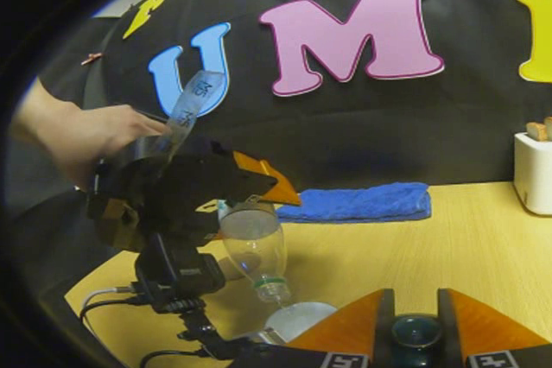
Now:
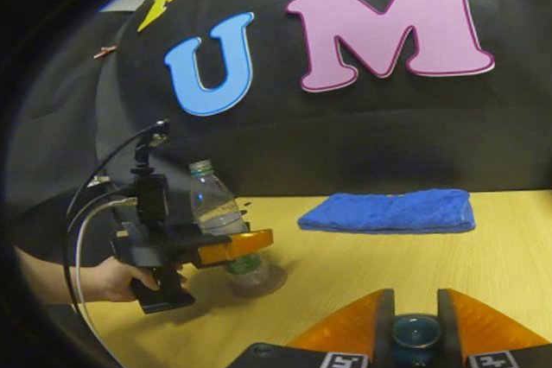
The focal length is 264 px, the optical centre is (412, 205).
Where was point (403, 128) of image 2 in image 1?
[364, 127]
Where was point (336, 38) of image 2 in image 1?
[303, 47]
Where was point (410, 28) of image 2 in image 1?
[368, 36]
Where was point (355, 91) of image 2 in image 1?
[320, 94]
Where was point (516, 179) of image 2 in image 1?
[472, 171]
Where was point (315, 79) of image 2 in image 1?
[284, 85]
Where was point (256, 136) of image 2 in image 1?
[234, 138]
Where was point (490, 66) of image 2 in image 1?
[440, 68]
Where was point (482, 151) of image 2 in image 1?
[437, 146]
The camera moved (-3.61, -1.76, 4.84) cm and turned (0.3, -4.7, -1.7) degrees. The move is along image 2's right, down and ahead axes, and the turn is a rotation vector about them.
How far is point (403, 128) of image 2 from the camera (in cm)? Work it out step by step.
Match in image 1: (364, 127)
Lens distortion: too large to triangulate
Estimated depth ≈ 49.1 cm
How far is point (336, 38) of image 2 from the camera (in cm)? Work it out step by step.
Match in image 1: (303, 47)
Lens distortion: too large to triangulate
Estimated depth ≈ 36.4 cm
